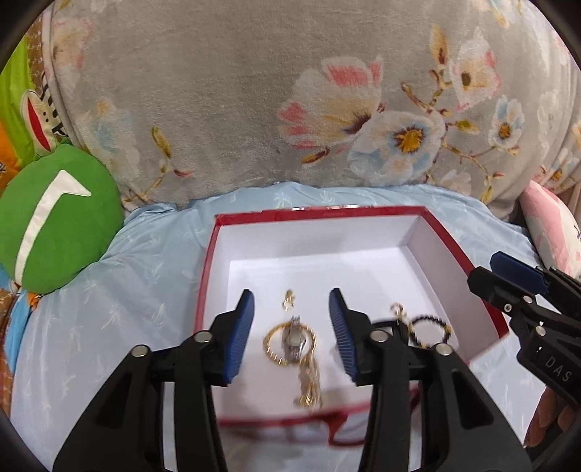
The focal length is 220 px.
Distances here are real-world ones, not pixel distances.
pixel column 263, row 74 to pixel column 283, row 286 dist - 32 cm
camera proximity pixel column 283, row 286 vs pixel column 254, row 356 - pixel column 254, row 356
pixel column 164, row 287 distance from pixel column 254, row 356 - 18 cm
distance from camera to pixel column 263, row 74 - 27 cm
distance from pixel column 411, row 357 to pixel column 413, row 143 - 44 cm
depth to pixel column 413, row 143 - 38 cm
